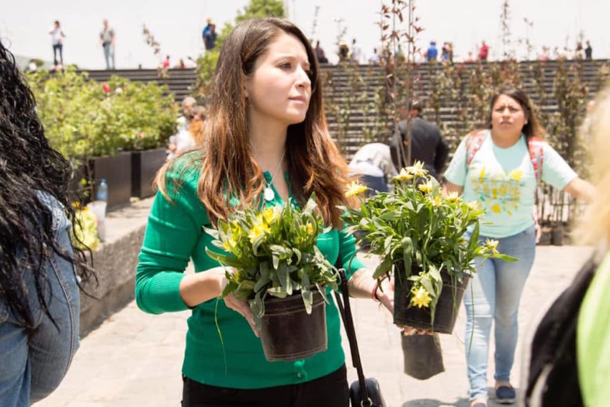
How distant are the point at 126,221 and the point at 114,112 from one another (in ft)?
12.0

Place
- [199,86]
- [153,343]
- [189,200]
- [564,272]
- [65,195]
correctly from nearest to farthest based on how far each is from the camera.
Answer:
1. [65,195]
2. [189,200]
3. [153,343]
4. [564,272]
5. [199,86]

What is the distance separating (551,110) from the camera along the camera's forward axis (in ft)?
44.7

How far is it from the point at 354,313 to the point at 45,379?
5.51 meters

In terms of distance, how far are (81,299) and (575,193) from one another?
143 inches

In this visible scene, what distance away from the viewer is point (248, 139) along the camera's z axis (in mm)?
2613

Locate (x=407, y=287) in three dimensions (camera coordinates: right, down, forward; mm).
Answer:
(315, 259, 2479)

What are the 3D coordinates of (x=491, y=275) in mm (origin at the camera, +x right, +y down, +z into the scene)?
(1104, 426, 4758)

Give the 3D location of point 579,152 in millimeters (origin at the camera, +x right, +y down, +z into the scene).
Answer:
(3930, -732, 11508)

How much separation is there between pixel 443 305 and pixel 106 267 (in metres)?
4.73

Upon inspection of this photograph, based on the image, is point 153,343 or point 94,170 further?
point 94,170

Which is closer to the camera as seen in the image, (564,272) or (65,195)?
(65,195)

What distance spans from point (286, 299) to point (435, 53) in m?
25.9

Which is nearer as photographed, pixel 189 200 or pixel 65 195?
pixel 65 195

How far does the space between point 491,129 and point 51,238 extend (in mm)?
3849

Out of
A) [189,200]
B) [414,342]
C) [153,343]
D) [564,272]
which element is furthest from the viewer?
[564,272]

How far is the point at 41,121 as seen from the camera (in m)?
2.13

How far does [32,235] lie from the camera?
178cm

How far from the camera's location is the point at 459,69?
15164mm

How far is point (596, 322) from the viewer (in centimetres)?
104

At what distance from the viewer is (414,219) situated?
2541mm

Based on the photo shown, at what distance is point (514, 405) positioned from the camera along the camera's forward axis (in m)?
4.95

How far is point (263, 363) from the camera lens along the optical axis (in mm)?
2396
